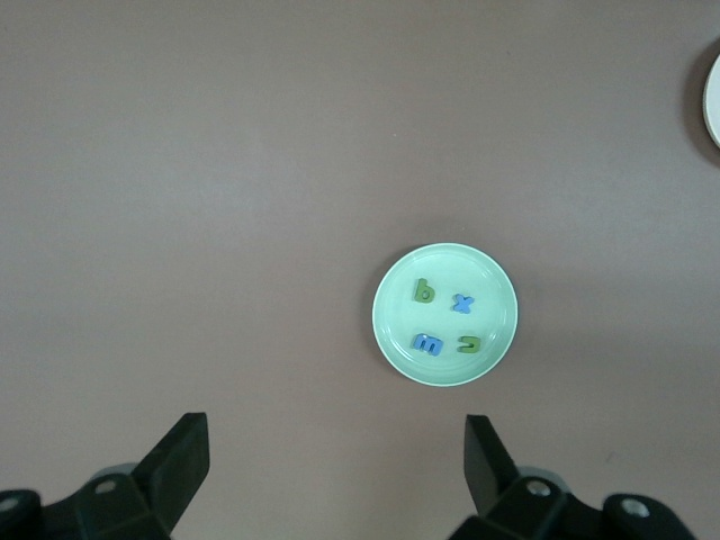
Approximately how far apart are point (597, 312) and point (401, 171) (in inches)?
13.72

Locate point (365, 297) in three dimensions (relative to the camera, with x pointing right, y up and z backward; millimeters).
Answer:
(2, -32, -622)

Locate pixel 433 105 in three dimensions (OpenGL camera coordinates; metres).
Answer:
(0.096, 0.232, -0.595)

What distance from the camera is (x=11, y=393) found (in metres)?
0.633

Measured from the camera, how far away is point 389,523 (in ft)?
2.160

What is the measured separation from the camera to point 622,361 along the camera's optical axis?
2.079ft

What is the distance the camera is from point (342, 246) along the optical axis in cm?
61.4

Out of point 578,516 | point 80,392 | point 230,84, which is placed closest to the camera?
point 578,516

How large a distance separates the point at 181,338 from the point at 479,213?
461 millimetres

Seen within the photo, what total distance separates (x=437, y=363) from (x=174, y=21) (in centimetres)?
58.9

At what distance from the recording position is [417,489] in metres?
0.653

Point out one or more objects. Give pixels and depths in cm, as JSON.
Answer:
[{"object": "green plate", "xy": [495, 282], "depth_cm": 60.7}]

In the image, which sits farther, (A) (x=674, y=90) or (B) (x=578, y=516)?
(A) (x=674, y=90)

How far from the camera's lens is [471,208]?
0.610 metres

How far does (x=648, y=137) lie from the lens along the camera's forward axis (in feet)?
1.973

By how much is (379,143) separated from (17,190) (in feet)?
1.668

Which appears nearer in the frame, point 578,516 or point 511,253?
point 578,516

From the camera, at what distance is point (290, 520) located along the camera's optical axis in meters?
0.659
